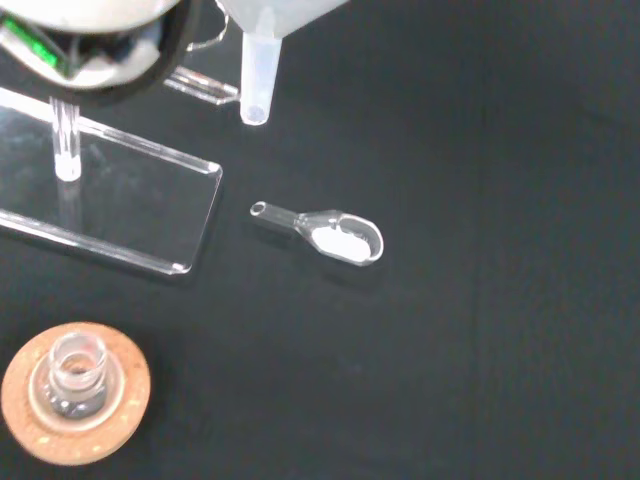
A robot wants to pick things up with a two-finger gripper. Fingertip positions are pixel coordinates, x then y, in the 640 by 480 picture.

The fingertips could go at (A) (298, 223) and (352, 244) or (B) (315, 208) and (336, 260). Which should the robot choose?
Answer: B

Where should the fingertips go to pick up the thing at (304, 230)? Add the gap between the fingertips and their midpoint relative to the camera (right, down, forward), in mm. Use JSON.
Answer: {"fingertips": [[321, 260], [338, 206]], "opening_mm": 52, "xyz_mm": [6, -7, 477]}

